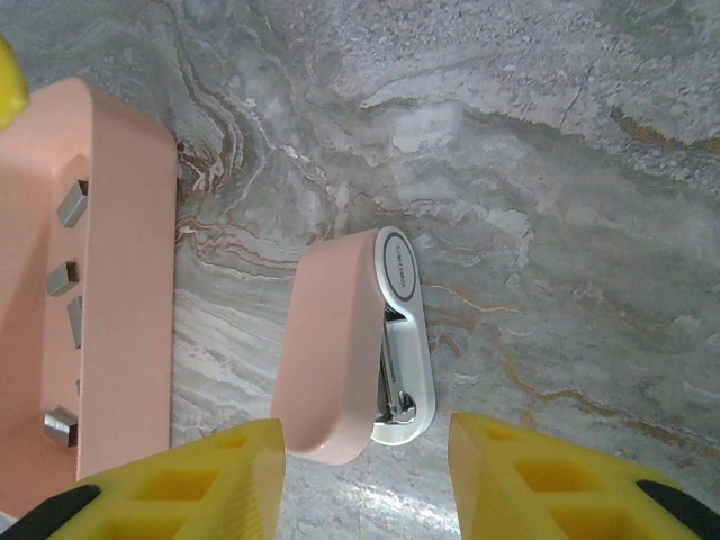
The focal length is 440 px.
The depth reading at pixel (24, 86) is 10 centimeters.
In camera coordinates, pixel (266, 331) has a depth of 17 centimeters.
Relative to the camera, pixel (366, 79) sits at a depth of 16 centimeters.
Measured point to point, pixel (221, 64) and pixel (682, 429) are 21 centimeters apart.
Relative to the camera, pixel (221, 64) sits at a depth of 20 centimeters.
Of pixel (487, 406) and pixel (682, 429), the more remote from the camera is pixel (487, 406).
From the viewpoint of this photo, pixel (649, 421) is 11 centimeters away.
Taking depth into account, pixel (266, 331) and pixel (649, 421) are 13 centimeters apart.
